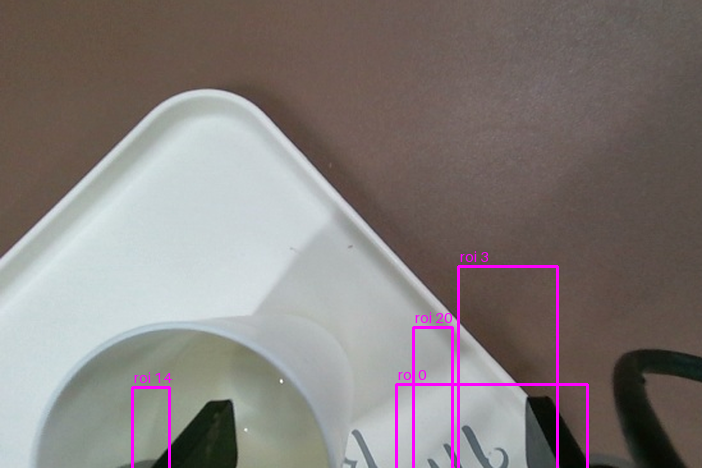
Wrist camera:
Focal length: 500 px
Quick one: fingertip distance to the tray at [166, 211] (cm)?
Around 12.2 cm
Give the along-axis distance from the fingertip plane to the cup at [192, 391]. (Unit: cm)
Around 2.2 cm
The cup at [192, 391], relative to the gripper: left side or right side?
Left
